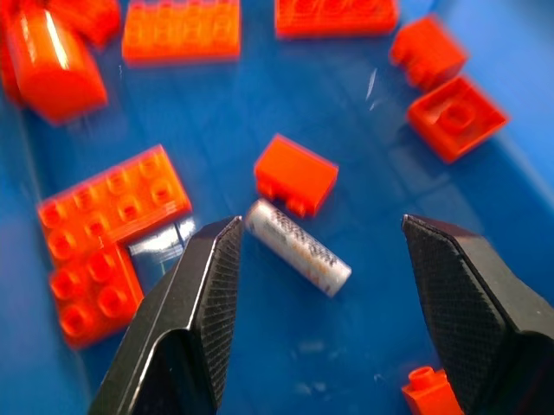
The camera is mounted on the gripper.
The depth of the spot at [393, 89] is 18 cm.
The depth of the spot at [550, 201] is 15 cm.
The depth of the spot at [196, 296] is 6 cm.
The depth of the spot at [335, 377] is 12 cm.
